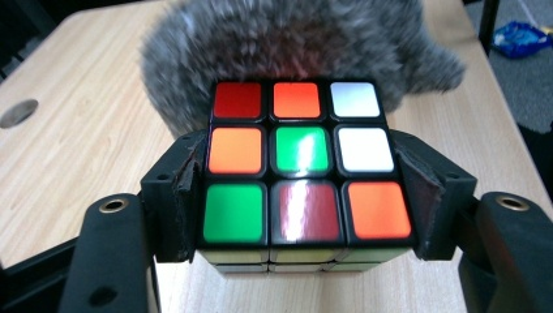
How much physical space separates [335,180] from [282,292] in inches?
4.53

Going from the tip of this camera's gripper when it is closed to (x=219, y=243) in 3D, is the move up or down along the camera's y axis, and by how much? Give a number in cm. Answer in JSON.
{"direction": "down", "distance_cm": 2.2}

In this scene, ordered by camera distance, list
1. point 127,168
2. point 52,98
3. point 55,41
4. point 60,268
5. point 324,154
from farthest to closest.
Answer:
point 55,41 > point 52,98 > point 127,168 > point 324,154 > point 60,268

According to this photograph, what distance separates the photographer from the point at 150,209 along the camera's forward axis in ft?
0.24

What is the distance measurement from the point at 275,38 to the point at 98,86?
0.34 m

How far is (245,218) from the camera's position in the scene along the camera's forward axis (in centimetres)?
8.0

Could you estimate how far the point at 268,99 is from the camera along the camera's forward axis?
9.9 cm

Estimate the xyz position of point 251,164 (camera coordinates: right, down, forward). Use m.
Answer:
(-0.008, 0.003, 0.088)

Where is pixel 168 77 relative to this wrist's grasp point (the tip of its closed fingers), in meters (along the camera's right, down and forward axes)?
(-0.053, -0.034, 0.002)

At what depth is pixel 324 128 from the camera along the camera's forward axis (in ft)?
0.31

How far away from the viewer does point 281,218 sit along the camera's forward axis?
0.08m

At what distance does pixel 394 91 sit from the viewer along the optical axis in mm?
128

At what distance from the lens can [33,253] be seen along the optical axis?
0.735ft

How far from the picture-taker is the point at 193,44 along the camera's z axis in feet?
0.34

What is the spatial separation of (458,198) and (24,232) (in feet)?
1.03

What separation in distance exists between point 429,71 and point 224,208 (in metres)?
0.11

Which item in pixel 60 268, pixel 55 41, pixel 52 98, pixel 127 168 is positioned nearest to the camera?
pixel 60 268

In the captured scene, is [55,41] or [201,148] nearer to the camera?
[201,148]

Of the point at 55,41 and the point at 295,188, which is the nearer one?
the point at 295,188

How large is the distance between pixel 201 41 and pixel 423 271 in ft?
0.55

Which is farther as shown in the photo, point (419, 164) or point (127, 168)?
point (127, 168)

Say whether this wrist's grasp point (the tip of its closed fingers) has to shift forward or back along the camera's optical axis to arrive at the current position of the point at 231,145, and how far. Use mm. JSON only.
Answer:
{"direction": "back", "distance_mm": 20}

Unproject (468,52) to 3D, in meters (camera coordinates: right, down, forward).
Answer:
(0.176, -0.095, 0.257)

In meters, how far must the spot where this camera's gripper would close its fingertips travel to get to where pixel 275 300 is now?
0.10

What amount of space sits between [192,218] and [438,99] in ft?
0.75

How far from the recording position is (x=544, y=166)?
25.9 cm

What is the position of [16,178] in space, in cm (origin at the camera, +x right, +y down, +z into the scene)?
(-26.0, 2.1, 28.0)
